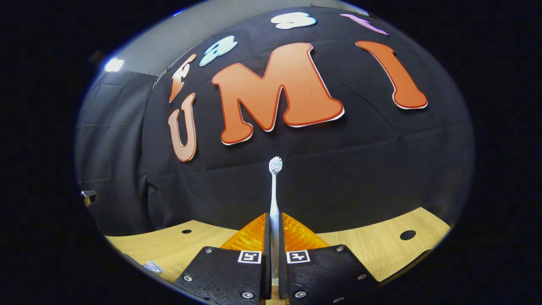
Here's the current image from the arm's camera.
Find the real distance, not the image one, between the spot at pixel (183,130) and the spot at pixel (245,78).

36.8 cm.

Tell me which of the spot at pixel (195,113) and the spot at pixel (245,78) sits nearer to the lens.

The spot at pixel (245,78).

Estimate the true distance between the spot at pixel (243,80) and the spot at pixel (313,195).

41.1 cm.

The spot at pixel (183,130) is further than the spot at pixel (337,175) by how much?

20.1 cm.

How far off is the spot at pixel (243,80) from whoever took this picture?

33.8 cm.

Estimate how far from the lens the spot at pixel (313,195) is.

31.2 cm.

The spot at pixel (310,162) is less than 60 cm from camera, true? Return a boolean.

True

